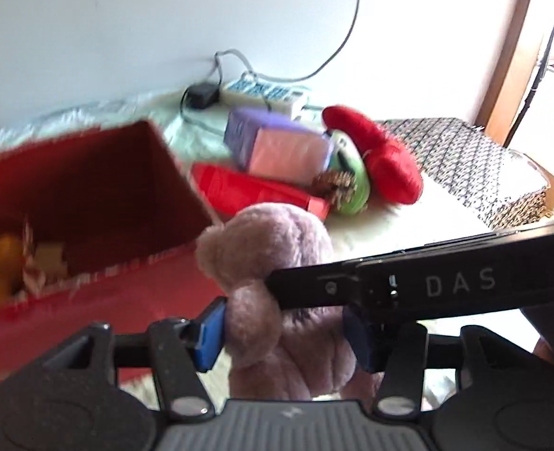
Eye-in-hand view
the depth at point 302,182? 425 millimeters
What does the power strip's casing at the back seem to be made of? It seems to be made of hard white plastic.
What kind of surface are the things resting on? They are on a pale, whitish tabletop next to a light-coloured wall.
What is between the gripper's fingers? a pink plush toy
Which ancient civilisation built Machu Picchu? Machu Picchu was built by the Inca.
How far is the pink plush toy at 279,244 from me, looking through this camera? 141 millimeters
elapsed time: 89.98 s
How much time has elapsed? 89.98 s
